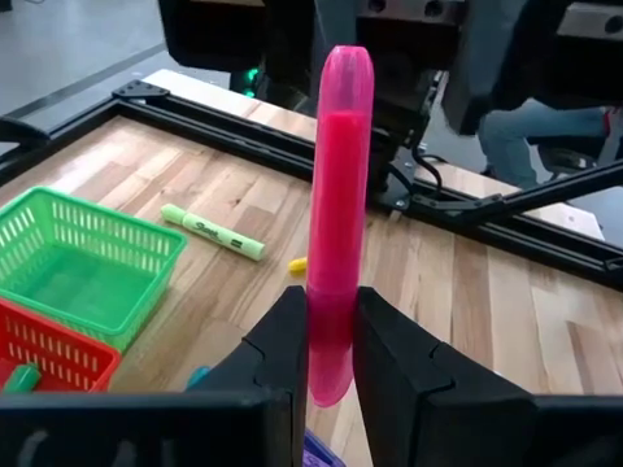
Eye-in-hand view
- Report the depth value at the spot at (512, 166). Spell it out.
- One thousand nine hundred thirty-five millimetres
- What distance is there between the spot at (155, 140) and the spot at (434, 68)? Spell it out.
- Four hundred eighty-one millimetres
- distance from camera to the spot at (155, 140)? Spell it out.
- Five hundred seventy-one millimetres
